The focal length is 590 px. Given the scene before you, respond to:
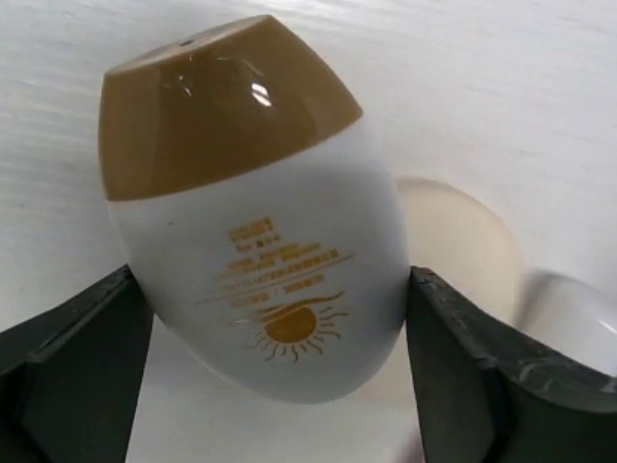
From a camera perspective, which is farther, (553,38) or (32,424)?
(553,38)

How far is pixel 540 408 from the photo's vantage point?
65 mm

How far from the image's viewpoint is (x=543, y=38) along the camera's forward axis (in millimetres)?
196

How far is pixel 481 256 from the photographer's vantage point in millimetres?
211

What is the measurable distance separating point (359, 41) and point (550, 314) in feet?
0.396

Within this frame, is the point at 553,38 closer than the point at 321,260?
No

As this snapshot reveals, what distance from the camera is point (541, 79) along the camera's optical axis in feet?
0.664

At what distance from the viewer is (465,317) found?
4.20 inches

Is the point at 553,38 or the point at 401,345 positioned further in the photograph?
the point at 401,345

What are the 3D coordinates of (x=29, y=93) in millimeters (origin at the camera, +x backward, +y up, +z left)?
(-172, 41, 84)

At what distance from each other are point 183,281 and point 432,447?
6.1cm

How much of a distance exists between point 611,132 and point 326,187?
5.82 inches

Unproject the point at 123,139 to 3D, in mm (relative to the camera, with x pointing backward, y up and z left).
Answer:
(-115, 18, 37)

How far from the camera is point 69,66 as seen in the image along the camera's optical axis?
0.172 m

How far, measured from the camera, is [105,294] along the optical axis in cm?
11.8

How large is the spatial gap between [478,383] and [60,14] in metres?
0.151

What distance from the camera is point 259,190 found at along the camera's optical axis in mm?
114

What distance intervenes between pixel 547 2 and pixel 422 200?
7.8cm

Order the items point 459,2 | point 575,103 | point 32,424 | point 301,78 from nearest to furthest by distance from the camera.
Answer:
point 32,424 → point 301,78 → point 459,2 → point 575,103

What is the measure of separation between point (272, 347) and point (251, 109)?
5.2cm

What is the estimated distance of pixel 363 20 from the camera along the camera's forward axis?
0.600 feet

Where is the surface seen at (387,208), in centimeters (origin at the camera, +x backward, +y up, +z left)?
(-13.4, 0.5, -1.8)

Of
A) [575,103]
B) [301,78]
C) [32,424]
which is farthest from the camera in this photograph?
[575,103]
